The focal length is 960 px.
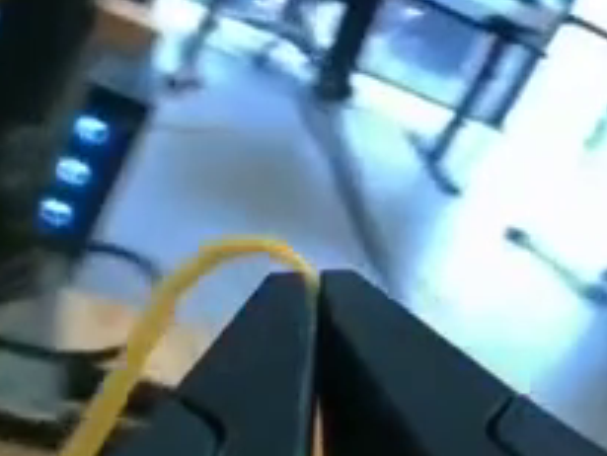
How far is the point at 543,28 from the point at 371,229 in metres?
1.42

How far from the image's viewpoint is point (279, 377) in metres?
0.08

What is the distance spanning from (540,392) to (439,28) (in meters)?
1.94

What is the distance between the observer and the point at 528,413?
75 mm

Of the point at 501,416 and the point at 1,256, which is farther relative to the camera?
the point at 1,256

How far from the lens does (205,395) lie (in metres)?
0.08

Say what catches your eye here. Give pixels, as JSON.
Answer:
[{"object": "yellow rubber band", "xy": [182, 270]}]

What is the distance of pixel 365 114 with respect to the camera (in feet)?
15.81

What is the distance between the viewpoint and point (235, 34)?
445.2 centimetres

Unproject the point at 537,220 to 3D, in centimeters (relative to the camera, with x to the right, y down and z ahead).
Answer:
(103.3, -4.0, 438.2)

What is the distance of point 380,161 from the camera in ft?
14.62

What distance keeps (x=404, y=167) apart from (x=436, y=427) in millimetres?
4493

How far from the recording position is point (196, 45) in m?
4.63

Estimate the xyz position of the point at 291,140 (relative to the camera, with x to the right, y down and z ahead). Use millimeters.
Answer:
(-55, -372, 4072)

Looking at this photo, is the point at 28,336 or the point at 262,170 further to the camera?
the point at 262,170

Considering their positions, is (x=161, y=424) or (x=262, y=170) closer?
(x=161, y=424)

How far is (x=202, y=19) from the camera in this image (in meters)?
4.42

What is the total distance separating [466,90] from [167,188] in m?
1.93
